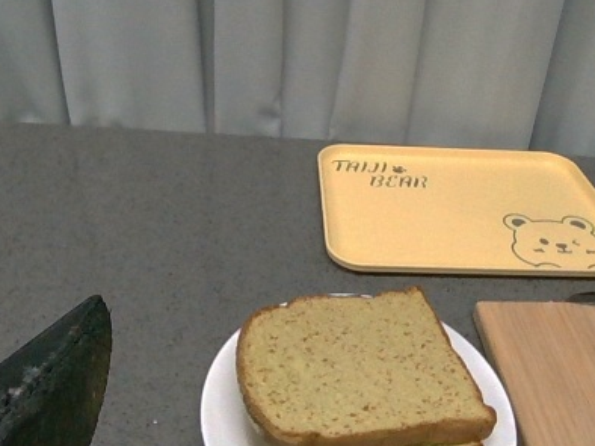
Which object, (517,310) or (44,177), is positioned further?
(44,177)

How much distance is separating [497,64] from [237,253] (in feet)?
1.270

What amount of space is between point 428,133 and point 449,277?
26.8cm

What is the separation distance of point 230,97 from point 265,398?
46.8cm

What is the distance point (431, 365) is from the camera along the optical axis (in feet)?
1.218

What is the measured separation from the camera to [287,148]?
0.741 m

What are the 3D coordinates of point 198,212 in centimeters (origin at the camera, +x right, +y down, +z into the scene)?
(-10.0, -1.1, 61.2)

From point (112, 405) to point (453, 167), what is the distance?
0.478 meters

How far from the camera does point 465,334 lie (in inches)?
19.07

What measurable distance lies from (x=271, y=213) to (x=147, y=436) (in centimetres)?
27.9

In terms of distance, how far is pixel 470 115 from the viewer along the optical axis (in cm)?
74.3

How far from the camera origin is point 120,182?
2.149 feet

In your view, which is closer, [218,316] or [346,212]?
[218,316]

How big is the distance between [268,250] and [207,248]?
0.184 ft

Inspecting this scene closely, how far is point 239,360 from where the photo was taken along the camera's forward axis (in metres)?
0.355

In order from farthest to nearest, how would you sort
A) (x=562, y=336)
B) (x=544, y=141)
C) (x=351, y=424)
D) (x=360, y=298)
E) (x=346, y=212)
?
(x=544, y=141) → (x=346, y=212) → (x=562, y=336) → (x=360, y=298) → (x=351, y=424)

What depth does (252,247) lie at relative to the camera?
56.7 centimetres

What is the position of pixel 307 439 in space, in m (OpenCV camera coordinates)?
(0.005, 0.114, 0.321)

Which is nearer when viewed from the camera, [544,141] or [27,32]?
[27,32]

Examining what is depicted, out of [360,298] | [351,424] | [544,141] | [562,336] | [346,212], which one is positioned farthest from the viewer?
[544,141]

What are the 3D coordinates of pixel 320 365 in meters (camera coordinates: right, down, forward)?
(0.014, 0.084, 0.357)

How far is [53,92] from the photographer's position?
75.2cm

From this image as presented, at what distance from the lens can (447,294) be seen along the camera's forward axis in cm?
52.8
